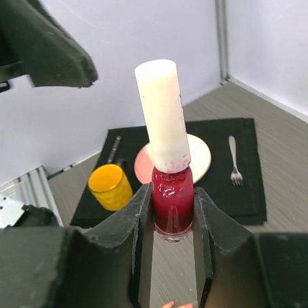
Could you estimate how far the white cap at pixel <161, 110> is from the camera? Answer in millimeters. Looks like 97mm.
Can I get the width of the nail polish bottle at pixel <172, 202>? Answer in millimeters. About 16mm across.
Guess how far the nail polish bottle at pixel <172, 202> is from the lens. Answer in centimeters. Estimated at 11.8cm.
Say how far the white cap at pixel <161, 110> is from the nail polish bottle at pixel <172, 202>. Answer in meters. Best guess: 0.042m.
